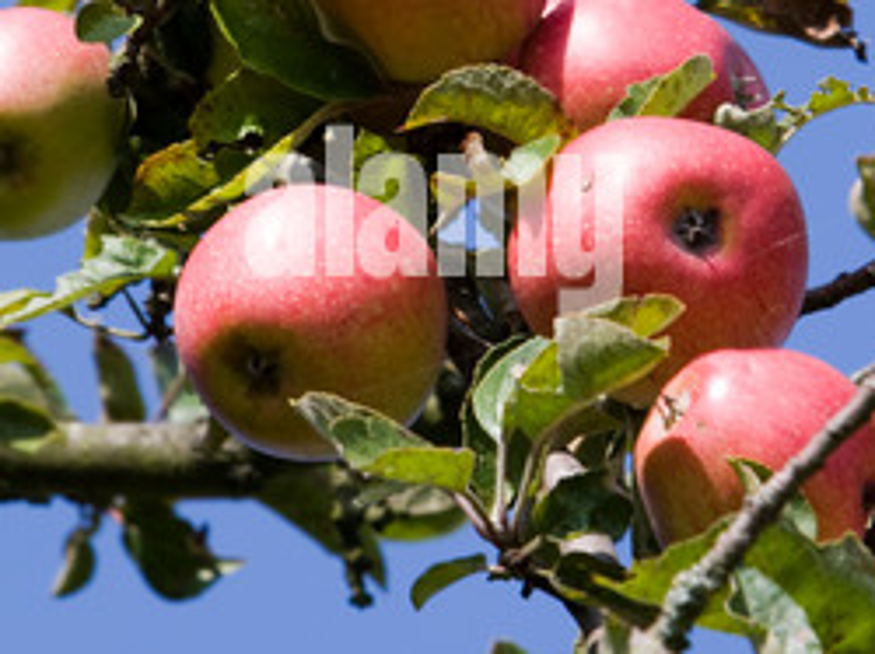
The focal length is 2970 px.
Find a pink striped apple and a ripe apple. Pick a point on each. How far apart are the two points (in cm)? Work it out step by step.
Pink striped apple: at (309, 313), depth ≈ 73.2 cm
Ripe apple: at (666, 236), depth ≈ 72.9 cm
Difference in the image plane ≈ 9.0 cm
Depth difference = 73.2 - 72.9 = 0.3 cm
Total distance = √(difference in the image plane² + depth difference²) = √(9.0² + 0.3²) = 9.0 cm
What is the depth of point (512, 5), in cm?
77.8
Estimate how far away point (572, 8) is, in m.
0.792
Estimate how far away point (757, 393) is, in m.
0.700
